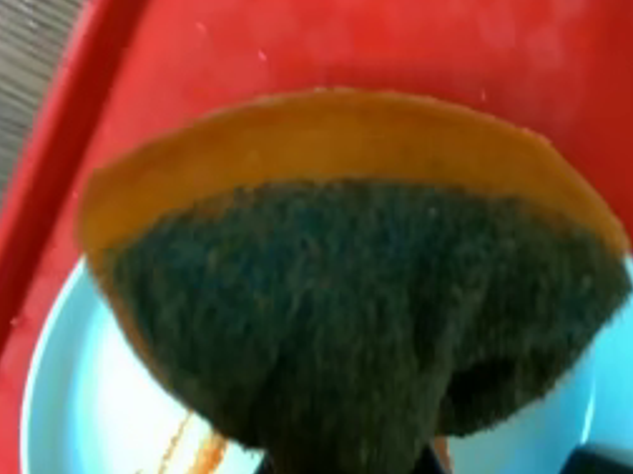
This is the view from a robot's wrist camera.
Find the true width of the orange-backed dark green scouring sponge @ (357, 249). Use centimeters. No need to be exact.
roughly 4 cm
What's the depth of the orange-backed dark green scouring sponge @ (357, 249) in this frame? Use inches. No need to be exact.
roughly 3 in
